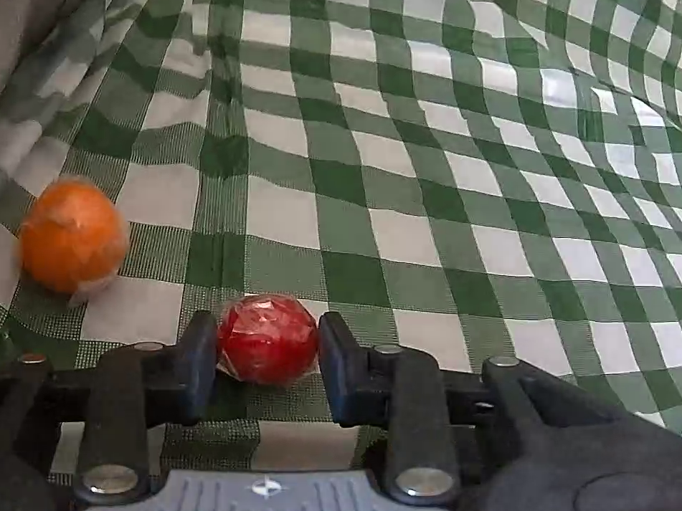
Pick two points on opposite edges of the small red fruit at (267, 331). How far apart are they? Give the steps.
True size ≈ 2.8 cm
Edge pixels: (267, 294), (267, 385)
Size in pixels = 385 - 294 = 91 px
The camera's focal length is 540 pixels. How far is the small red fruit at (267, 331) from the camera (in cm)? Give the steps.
Distance from the camera = focal length * true size / size in pixels = 540 * 2.8 / 91 = 16.6 cm
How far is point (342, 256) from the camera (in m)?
0.22
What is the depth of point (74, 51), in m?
0.25
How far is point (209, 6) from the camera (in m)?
0.35
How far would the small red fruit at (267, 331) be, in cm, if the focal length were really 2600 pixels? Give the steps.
Distance from the camera = focal length * true size / size in pixels = 2600 * 2.8 / 91 = 80.0 cm
